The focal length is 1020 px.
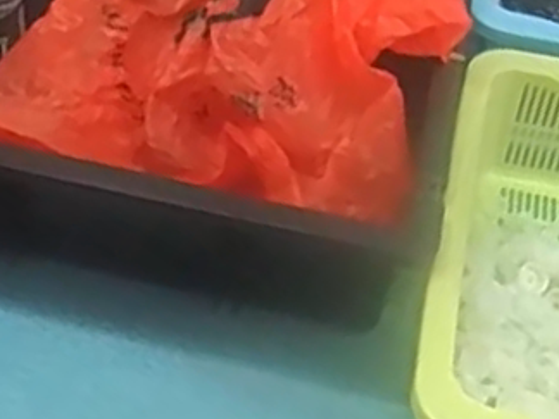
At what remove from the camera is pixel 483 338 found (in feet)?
1.729

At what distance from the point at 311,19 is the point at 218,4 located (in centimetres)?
6.5

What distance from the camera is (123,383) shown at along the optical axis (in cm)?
51.9

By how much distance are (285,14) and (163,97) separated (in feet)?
0.284

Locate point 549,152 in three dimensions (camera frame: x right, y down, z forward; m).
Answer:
(0.171, -0.036, 0.644)

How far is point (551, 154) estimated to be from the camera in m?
0.645

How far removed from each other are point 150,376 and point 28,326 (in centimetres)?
7.3

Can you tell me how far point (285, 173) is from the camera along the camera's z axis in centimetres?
53.8

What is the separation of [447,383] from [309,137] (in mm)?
164

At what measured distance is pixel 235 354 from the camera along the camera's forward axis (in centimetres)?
54.1

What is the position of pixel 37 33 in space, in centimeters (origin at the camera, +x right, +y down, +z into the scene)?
(-13.3, -9.6, 55.0)

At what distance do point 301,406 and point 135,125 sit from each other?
0.602 feet

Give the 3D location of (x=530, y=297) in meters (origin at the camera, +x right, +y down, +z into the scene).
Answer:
(0.134, 0.046, 0.551)

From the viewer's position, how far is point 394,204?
0.543 metres

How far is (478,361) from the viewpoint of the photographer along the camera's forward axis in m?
0.516

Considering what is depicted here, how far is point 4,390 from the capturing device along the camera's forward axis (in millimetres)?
512

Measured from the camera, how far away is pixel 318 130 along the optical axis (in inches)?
21.90

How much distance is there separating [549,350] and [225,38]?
0.243 meters
